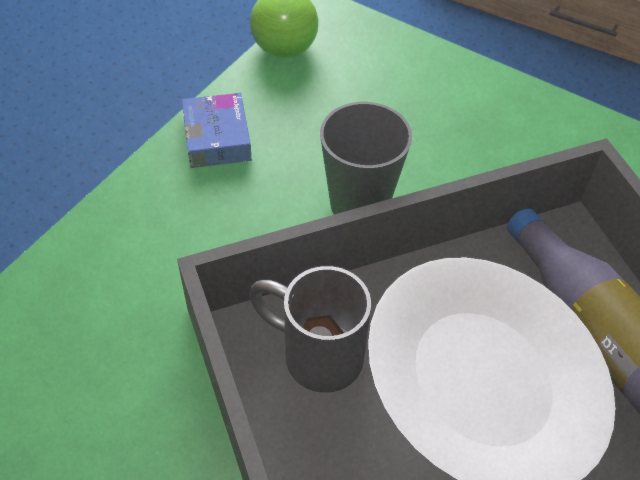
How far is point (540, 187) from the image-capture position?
0.74 meters

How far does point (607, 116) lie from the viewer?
2.822 ft

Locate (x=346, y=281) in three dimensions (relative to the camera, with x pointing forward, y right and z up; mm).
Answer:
(632, 21, -32)

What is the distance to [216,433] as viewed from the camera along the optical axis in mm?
636

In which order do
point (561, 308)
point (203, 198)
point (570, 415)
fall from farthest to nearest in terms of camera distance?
1. point (203, 198)
2. point (561, 308)
3. point (570, 415)

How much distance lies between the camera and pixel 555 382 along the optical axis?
61.6cm

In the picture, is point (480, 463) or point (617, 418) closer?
point (480, 463)

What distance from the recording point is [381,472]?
61.7 cm

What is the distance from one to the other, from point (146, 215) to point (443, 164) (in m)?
0.30

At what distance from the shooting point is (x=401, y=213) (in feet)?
2.26

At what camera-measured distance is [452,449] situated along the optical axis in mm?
553

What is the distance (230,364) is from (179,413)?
57 mm

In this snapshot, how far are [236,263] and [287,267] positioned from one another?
0.05m

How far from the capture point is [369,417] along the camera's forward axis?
2.112 feet

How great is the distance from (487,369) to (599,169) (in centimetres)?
24.5

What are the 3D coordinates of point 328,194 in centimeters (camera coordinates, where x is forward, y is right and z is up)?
(78.7, 0.8, 4.4)

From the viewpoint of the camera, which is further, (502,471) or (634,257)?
(634,257)

